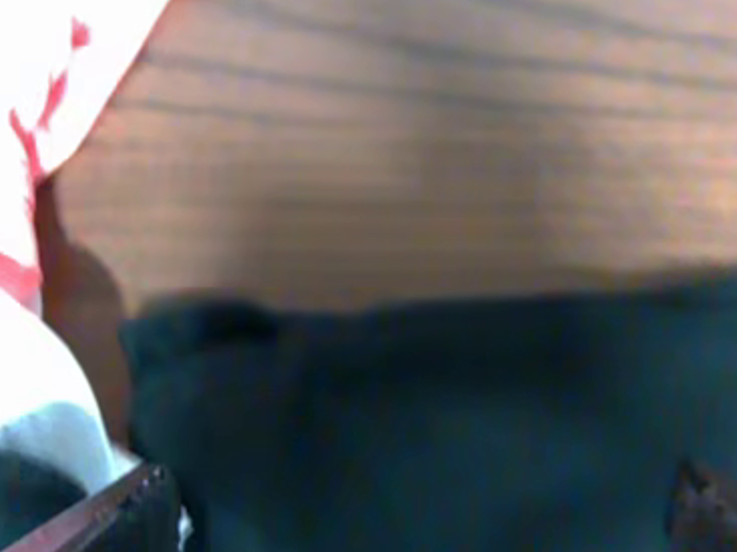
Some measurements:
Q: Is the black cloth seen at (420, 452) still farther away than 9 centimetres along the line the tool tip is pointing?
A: No.
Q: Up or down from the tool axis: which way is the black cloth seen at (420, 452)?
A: Down.
